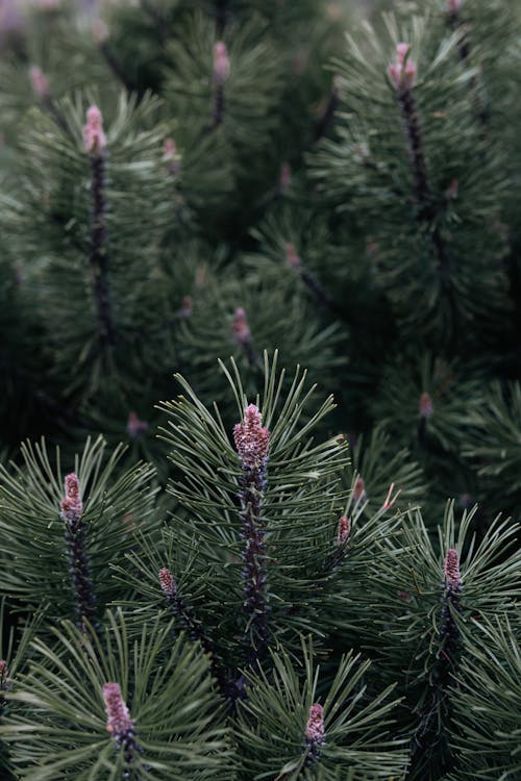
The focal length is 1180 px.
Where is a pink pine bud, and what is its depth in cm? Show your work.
Position in the image: (251, 438)
Edge pixels: (250, 404), (253, 468)
Apparent span = √((253 - 250)² + (468 - 404)²) = 64 px
Physical span ≈ 2.7 cm
Depth = focal length × physical span / apparent span = 1180 × 2.7 / 64 = 49.8 cm
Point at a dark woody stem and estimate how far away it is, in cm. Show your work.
Position in the image: (425, 197)
Edge pixels: (404, 89), (454, 334)
Apparent span = √((454 - 404)² + (334 - 89)²) = 250 px
Physical span ≈ 14.8 cm
Depth = focal length × physical span / apparent span = 1180 × 14.8 / 250 = 69.9 cm
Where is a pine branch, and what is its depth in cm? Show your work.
Position in the image: (100, 250)
Edge pixels: (96, 154), (104, 342)
Apparent span = √((104 - 96)² + (342 - 154)²) = 188 px
Physical span ≈ 11.4 cm
Depth = focal length × physical span / apparent span = 1180 × 11.4 / 188 = 71.6 cm
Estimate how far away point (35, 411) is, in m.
0.81
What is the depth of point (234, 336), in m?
0.71
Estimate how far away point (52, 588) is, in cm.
55.9
